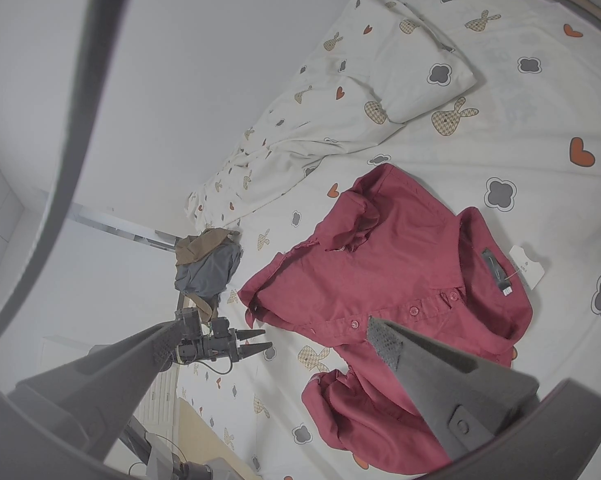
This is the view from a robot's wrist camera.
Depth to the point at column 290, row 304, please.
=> ~44.0 cm
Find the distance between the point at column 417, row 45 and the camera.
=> ~28.5 cm
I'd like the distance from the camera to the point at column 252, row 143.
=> ~94.6 cm
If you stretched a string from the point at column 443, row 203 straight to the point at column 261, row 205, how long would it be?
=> ~63.6 cm
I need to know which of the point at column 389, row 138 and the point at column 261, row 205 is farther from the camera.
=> the point at column 261, row 205
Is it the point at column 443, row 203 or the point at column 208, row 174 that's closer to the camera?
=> the point at column 443, row 203
